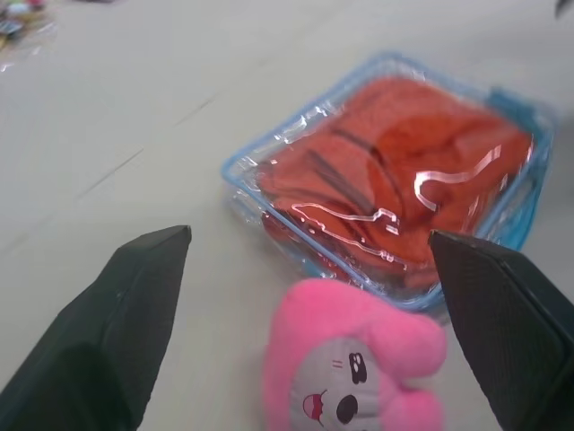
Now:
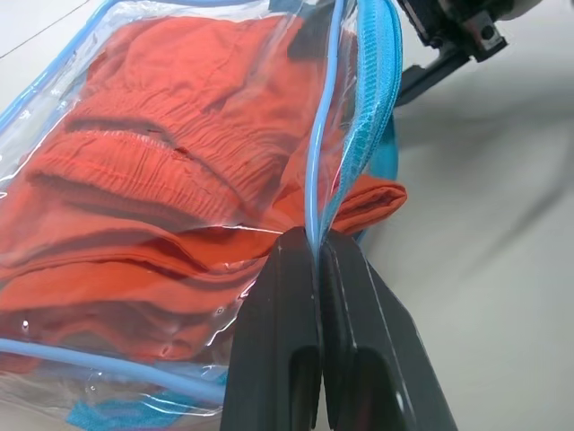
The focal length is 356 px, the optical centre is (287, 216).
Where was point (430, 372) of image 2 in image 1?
on the gripper
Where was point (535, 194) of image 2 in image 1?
out of view
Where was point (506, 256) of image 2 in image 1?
out of view
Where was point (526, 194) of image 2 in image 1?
out of view
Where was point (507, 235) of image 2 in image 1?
out of view
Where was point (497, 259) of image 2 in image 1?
out of view
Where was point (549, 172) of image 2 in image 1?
out of view
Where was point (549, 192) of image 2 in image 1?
out of view
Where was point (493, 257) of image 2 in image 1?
out of view
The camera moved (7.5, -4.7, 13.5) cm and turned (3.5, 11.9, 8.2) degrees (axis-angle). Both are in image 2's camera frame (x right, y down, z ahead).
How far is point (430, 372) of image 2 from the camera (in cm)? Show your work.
Match in image 1: it moves with the camera, so can't triangulate
Depth ≈ 5.7 cm
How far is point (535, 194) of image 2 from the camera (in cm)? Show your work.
Match in image 1: out of view, so can't triangulate
Depth ≈ 18.9 cm
